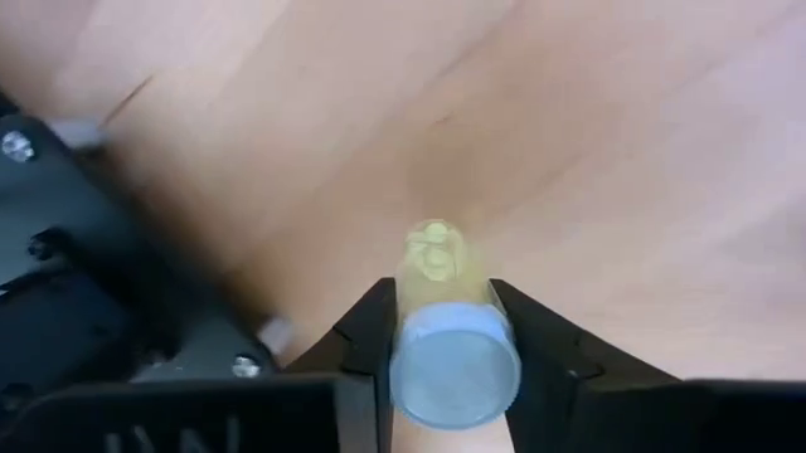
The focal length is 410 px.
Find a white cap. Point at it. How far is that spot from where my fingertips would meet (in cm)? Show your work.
Where the fingertips would meet: at (444, 301), depth ≈ 11.0 cm
White cap: at (455, 371), depth ≈ 7.5 cm
Ahead = object depth − fingertip depth = 7.5 − 11.0 = -3.5 cm
Right of the fingertips ≈ -0.1 cm
Down from the fingertips ≈ 0.7 cm
Distance = √(ahead² + right² + down²) = √((-3.5)² + (-0.1)² + 0.7²) = 3.6 cm
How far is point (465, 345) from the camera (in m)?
0.073
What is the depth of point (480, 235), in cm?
14.2
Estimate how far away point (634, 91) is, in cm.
11.5
